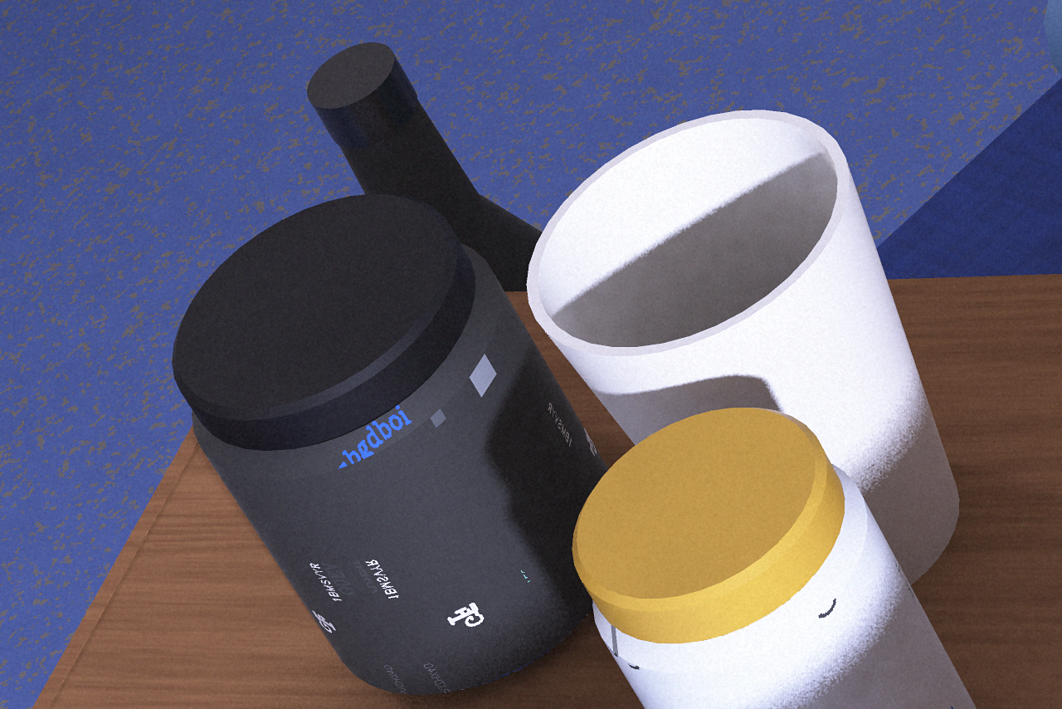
The actual distance between the jar at 393,442 and the surface at 651,178 is close to 3.6 inches.
The 3D distance between the surface at 1061,7 and the surface at 484,398 comes to 20.5 inches.
In terms of distance to the camera, between the surface at 1061,7 and the jar at 393,442 the larger belongs to the surface at 1061,7.
